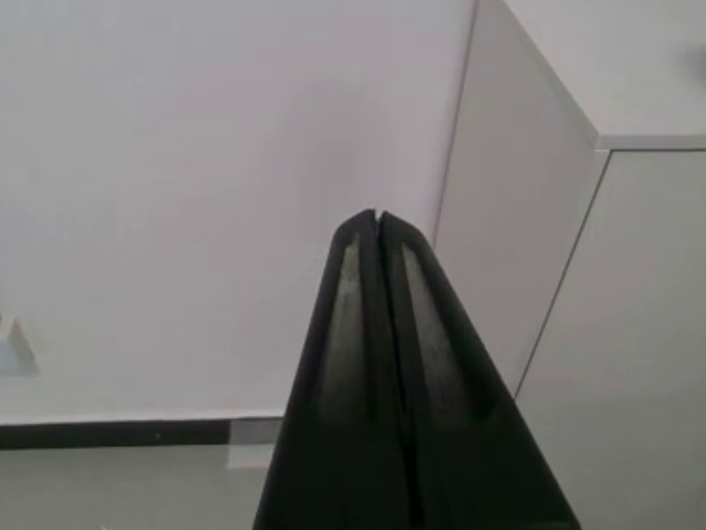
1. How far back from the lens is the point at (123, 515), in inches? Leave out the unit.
38.9
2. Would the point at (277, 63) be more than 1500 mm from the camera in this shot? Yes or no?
no
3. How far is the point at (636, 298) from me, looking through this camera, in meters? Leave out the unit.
0.452
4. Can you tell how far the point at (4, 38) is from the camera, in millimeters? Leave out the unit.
576
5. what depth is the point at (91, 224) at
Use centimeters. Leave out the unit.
73.7
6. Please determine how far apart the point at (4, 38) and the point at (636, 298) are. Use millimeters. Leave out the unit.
598
